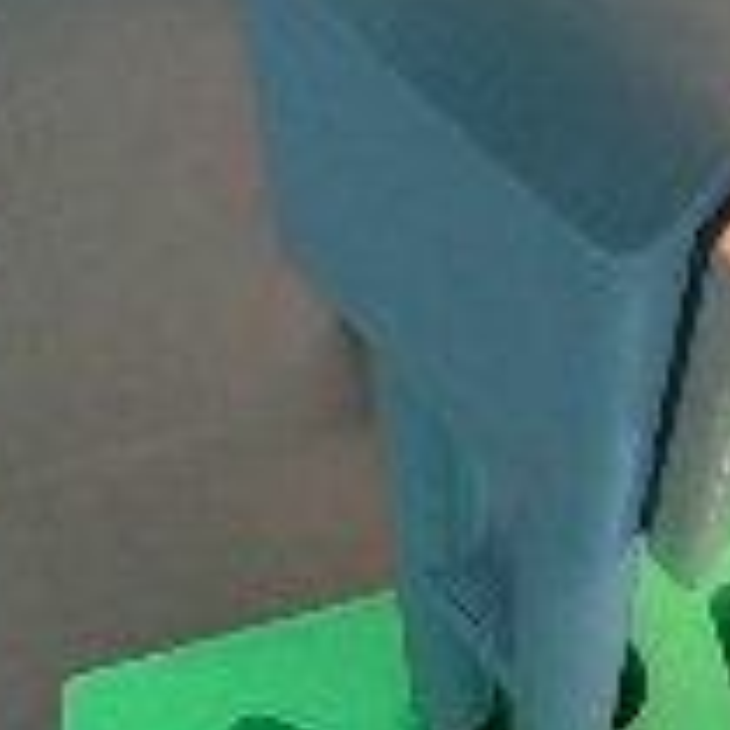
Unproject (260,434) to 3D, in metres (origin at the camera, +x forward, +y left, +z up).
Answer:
(0.354, 0.033, -0.018)

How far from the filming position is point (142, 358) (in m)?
0.374

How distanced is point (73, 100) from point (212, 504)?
6.24 inches

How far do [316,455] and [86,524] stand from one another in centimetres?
7.3

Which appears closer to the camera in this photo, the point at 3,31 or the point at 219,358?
the point at 219,358

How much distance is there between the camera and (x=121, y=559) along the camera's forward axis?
0.335 metres

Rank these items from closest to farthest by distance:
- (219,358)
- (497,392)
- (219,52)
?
(497,392) → (219,358) → (219,52)

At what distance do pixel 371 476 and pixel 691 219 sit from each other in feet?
0.784

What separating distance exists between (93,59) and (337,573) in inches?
8.22

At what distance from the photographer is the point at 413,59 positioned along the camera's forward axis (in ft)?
0.407

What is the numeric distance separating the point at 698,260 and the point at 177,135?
0.335 metres

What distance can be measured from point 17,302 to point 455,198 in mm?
297

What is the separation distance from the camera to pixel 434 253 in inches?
5.20

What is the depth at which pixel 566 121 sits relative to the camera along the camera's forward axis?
0.117 metres

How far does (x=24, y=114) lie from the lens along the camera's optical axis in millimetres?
437

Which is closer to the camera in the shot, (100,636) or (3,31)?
(100,636)

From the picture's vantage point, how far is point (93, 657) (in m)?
0.320

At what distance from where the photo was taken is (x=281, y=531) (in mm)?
336

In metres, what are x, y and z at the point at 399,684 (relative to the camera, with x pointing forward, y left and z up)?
(0.254, -0.008, -0.057)

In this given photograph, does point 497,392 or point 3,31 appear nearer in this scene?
point 497,392

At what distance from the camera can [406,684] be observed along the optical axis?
0.253 m

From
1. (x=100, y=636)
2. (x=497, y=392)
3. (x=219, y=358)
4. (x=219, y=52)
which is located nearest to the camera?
(x=497, y=392)

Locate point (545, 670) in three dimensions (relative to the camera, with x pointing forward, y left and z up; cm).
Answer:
(17.7, -3.0, -3.8)
